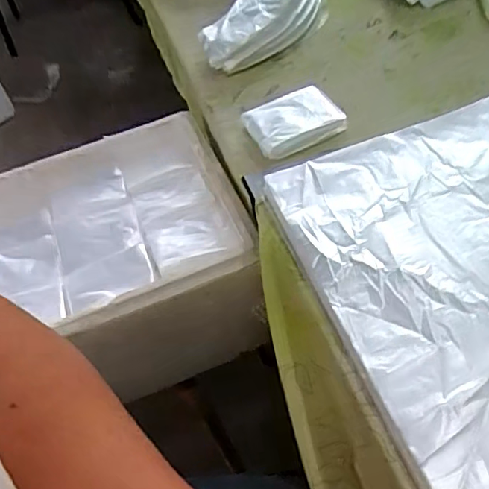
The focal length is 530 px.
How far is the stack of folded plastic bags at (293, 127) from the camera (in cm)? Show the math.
Opposite edges: (252, 140), (336, 105)
True span ≈ 8.8 cm
Span in pixels = √((336 − 252)² + (140 − 105)²) = 91 px
Depth = focal length × true span / span in pixels = 530 × 8.8 / 91 = 51.3 cm
